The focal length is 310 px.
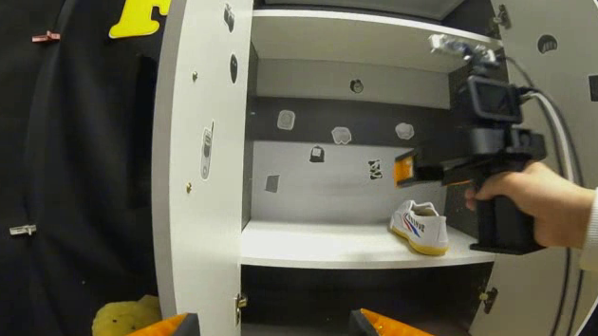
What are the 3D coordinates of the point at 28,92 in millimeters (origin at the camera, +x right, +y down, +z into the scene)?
(-869, -291, 667)

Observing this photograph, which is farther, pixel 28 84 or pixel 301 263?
pixel 28 84

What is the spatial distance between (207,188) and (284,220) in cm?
45.5

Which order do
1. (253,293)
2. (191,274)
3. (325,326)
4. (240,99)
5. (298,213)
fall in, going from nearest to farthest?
(191,274) < (240,99) < (325,326) < (253,293) < (298,213)

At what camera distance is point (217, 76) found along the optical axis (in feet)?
0.947

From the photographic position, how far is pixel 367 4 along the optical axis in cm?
65.6

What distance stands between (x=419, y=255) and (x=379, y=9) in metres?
0.674

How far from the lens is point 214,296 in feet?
0.986

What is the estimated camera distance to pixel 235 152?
389 mm

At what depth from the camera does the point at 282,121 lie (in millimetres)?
713

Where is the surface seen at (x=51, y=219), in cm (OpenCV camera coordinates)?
(-79.2, 18.9, 72.8)

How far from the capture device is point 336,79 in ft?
2.335

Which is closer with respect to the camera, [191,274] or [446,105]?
[191,274]

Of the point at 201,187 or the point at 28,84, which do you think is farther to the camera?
the point at 28,84

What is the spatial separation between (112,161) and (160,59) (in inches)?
30.56

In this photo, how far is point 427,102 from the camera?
720 millimetres

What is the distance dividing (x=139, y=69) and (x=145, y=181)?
1.327 ft

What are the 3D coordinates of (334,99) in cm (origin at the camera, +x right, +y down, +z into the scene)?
(8.8, -18.8, 71.4)

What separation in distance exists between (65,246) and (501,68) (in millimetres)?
1287

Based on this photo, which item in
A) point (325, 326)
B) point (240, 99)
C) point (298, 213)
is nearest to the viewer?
point (240, 99)

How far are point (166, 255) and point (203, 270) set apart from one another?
0.082 metres

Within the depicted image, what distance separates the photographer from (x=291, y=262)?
1.450 ft

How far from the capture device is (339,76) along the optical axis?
711 mm
